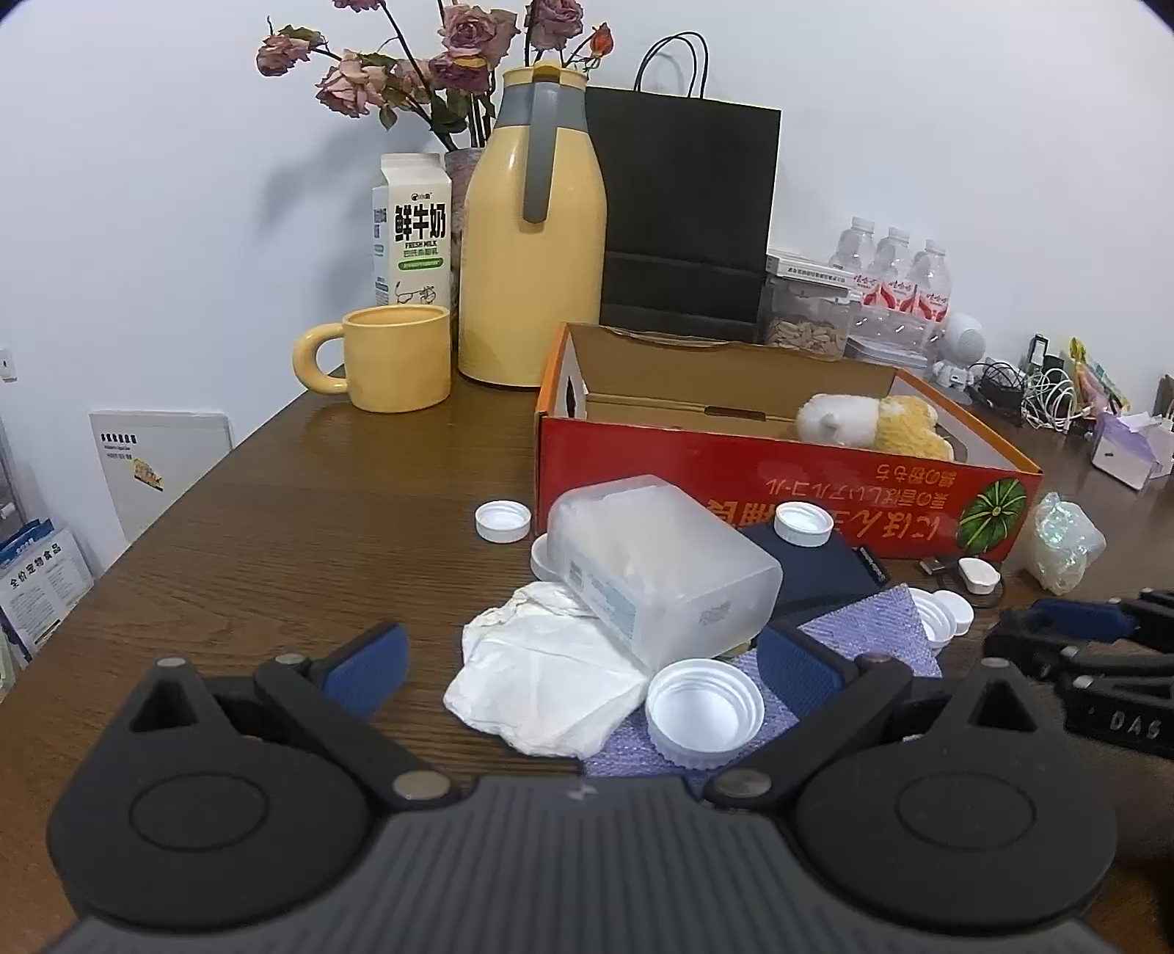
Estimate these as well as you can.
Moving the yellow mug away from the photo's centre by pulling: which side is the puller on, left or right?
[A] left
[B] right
A
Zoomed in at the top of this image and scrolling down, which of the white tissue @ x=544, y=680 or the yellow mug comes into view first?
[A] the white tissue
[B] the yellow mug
B
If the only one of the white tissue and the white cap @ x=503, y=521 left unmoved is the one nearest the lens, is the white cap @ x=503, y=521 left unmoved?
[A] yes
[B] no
B
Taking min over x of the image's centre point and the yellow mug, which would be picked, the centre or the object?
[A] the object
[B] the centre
A
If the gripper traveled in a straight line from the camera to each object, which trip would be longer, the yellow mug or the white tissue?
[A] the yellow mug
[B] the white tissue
A
